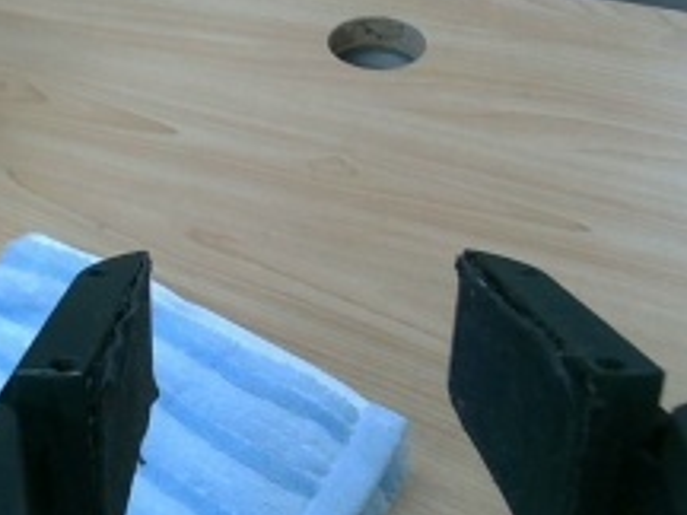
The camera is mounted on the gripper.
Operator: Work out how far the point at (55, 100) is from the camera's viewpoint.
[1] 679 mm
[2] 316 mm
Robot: 2
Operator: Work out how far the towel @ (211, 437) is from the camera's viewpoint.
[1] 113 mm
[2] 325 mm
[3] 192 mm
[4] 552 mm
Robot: 3
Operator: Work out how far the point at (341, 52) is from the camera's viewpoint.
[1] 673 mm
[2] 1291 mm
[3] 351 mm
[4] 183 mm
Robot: 3
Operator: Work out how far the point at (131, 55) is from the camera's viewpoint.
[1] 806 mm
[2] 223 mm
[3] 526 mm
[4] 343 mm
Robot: 4
